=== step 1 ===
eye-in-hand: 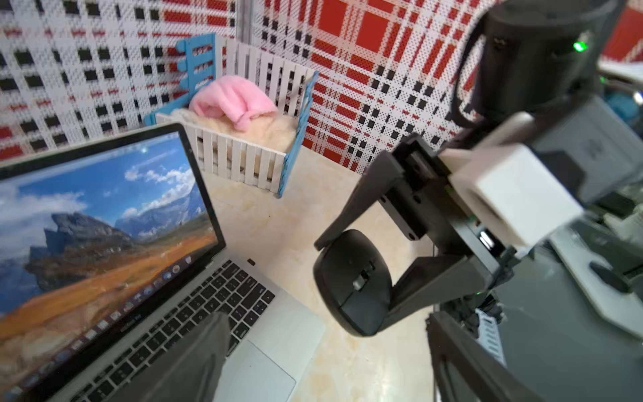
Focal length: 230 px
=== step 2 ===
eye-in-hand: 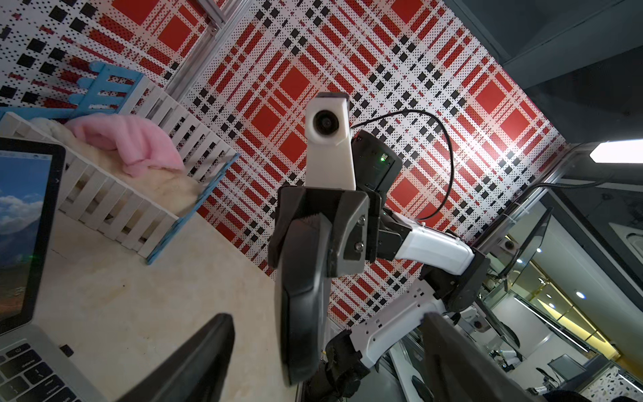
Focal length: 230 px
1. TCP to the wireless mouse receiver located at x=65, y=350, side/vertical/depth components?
Head 309 mm left, 185 mm down and 102 mm forward.
